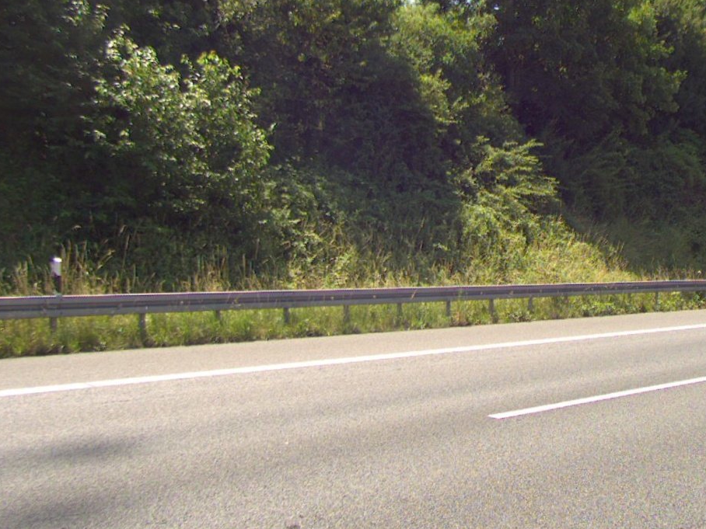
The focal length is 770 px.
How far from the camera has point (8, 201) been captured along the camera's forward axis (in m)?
16.6

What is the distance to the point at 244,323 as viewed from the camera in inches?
523

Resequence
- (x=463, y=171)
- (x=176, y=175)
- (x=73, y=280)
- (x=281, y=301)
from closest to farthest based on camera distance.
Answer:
(x=281, y=301)
(x=73, y=280)
(x=176, y=175)
(x=463, y=171)

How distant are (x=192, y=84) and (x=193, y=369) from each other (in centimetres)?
937

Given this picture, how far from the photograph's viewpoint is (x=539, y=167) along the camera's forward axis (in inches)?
1047

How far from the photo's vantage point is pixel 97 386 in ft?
28.4

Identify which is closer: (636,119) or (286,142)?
(286,142)

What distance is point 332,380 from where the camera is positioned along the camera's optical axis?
29.6ft

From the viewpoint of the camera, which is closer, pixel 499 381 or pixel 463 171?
pixel 499 381

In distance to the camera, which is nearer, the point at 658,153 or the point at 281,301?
the point at 281,301

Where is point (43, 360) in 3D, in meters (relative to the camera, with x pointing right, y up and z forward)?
(-4.08, -1.23, 10.68)

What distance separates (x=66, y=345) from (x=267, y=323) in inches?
130

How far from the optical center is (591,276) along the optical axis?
2167 cm

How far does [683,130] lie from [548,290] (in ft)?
70.5

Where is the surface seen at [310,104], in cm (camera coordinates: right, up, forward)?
(-126, 470, 2373)

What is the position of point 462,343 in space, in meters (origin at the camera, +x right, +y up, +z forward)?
(1.80, -1.25, 12.54)

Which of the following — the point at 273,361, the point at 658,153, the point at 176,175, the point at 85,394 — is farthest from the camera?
the point at 658,153

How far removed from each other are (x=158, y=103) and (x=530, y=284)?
30.2ft

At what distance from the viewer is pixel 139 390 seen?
848 centimetres

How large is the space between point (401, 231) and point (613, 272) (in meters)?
6.92

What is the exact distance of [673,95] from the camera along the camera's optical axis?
107ft

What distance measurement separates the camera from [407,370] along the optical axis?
9878 millimetres

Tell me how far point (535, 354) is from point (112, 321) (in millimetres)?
6649
